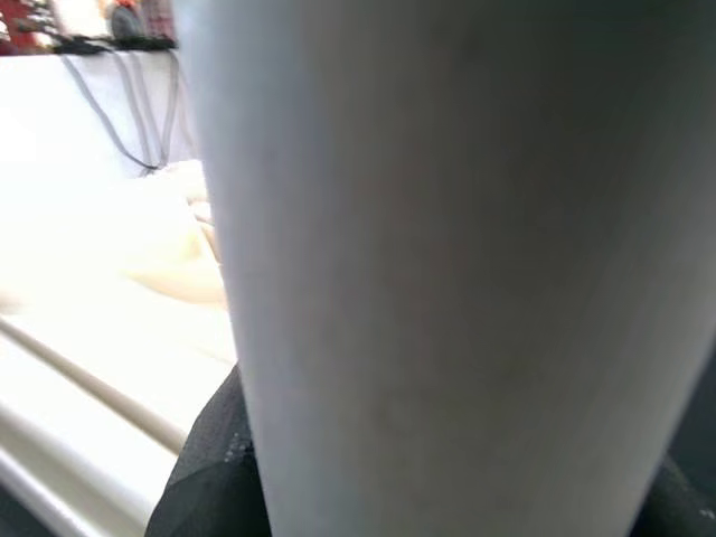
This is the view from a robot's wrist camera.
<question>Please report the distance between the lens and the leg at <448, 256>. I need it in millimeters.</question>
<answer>~45 millimeters</answer>
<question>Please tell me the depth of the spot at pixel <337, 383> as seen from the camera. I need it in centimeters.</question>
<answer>~5.4 centimeters</answer>
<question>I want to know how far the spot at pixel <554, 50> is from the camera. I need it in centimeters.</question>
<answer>~3.8 centimeters</answer>
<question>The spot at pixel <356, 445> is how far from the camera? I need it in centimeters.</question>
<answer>~5.6 centimeters</answer>
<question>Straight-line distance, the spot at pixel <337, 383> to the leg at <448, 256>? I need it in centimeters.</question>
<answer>~2.1 centimeters</answer>
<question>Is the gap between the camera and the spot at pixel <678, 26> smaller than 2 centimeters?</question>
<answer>No</answer>
